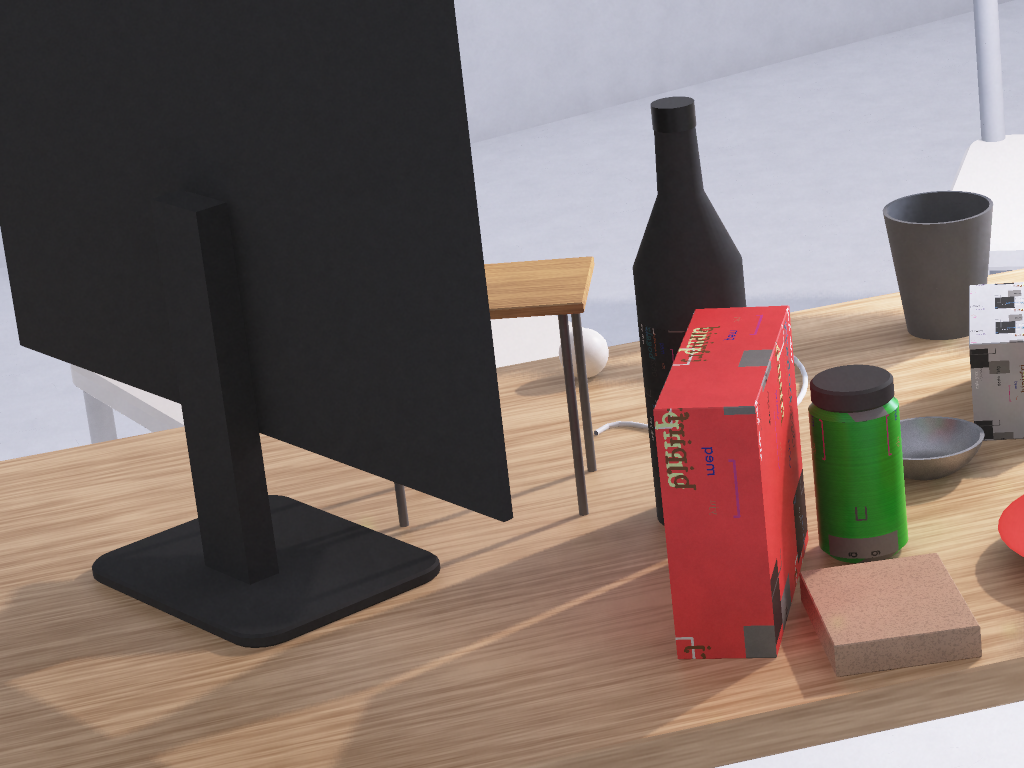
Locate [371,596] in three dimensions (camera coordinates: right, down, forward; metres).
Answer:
(-0.095, 0.144, 2.224)

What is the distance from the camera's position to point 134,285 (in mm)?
2317

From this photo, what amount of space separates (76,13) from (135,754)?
1.769 ft

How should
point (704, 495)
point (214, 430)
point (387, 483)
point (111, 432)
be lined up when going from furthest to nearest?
point (111, 432) → point (387, 483) → point (214, 430) → point (704, 495)

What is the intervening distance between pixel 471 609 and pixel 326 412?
16.8 centimetres

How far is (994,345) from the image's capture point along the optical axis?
7.765 ft

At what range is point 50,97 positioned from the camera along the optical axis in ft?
7.648

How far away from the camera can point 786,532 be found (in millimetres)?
2145

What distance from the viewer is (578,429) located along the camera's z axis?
7.611 ft

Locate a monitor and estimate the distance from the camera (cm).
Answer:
(260,274), 218.1 cm

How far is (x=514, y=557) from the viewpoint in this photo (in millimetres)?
2282

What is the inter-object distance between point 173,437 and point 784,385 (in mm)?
619

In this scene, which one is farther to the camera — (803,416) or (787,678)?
(803,416)

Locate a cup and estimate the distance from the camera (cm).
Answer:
(939, 258), 257.5 cm

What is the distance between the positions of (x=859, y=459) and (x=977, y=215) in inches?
17.90

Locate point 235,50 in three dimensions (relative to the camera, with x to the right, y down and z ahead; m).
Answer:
(-0.179, -0.216, 2.123)

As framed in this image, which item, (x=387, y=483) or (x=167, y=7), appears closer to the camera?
(x=167, y=7)

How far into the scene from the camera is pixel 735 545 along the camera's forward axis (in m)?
2.059

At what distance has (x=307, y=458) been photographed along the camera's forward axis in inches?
98.81
